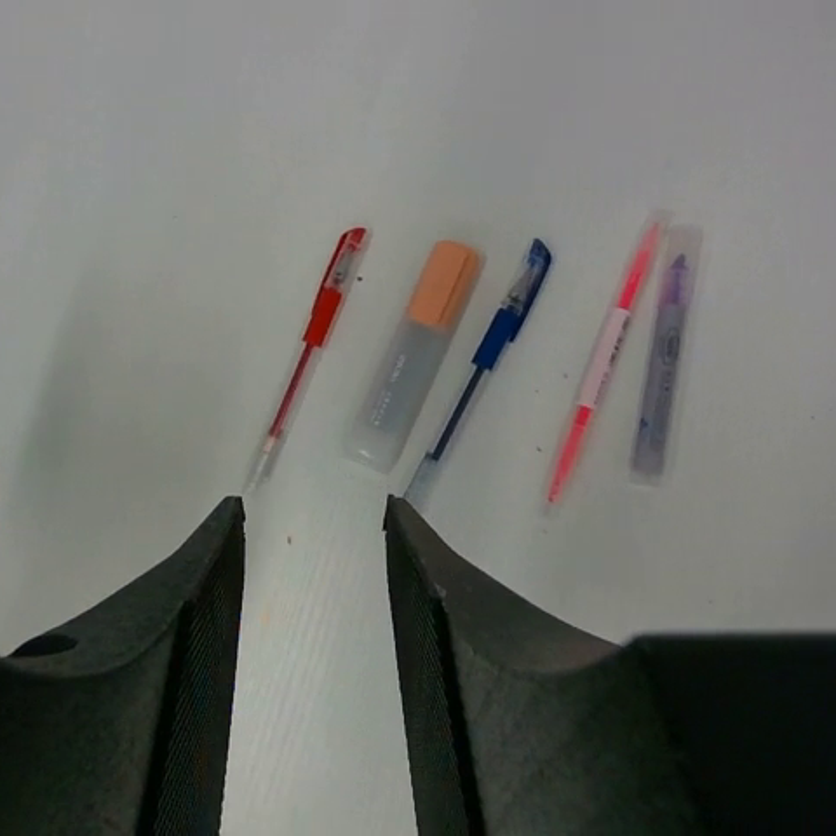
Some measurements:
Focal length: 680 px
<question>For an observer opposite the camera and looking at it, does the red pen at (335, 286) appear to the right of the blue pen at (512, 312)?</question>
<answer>yes</answer>
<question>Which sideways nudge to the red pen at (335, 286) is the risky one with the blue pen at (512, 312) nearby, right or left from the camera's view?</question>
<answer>right</answer>
